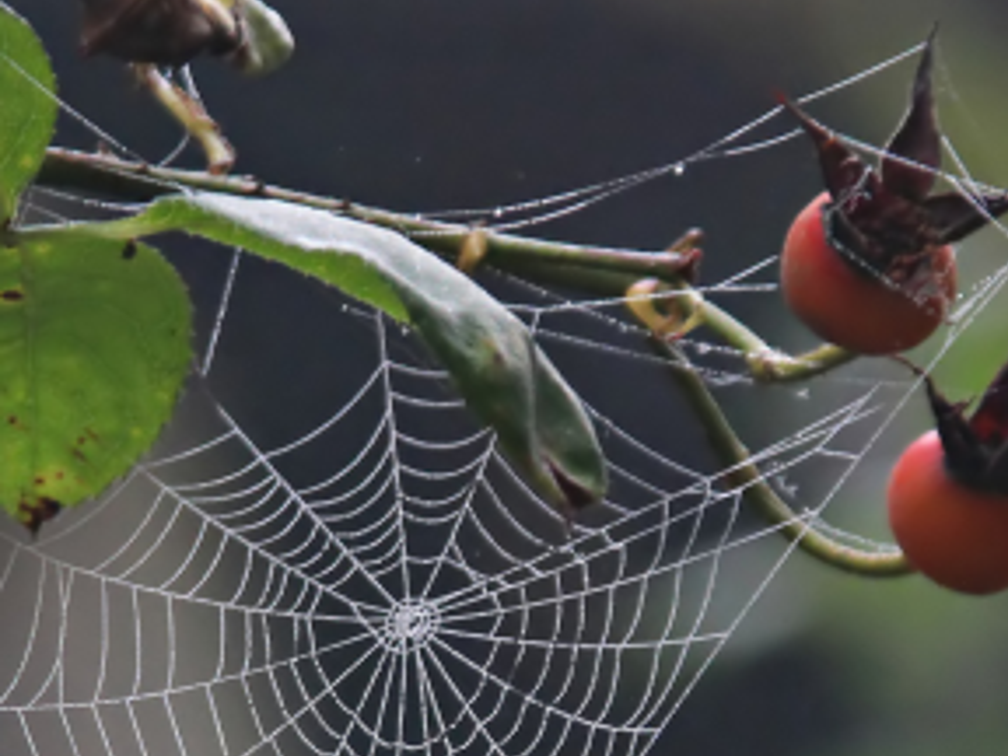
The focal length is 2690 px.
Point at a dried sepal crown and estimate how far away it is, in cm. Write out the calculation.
Location: (901, 187)
Opposite edges: (785, 99), (967, 236)
Apparent size = sqrt((967 - 785)^2 + (236 - 99)^2) = 228 px
Real size: about 1.8 cm
Distance from the camera = focal length * real size / apparent size = 2690 * 1.8 / 228 = 21.2 cm
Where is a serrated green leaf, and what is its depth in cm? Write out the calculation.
Location: (421, 306)
Opposite edges: (169, 197), (603, 460)
Apparent size = sqrt((603 - 169)^2 + (460 - 197)^2) = 507 px
Real size: about 3.3 cm
Distance from the camera = focal length * real size / apparent size = 2690 * 3.3 / 507 = 17.5 cm
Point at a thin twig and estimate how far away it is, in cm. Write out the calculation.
Location: (764, 491)
Opposite edges: (652, 337), (866, 575)
Apparent size = sqrt((866 - 652)^2 + (575 - 337)^2) = 320 px
Real size: about 2.6 cm
Distance from the camera = focal length * real size / apparent size = 2690 * 2.6 / 320 = 21.9 cm
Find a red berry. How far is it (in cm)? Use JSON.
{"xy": [964, 523], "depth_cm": 21.1}
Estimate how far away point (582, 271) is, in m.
0.21
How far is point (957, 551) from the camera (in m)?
0.21
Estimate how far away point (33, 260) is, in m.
0.19
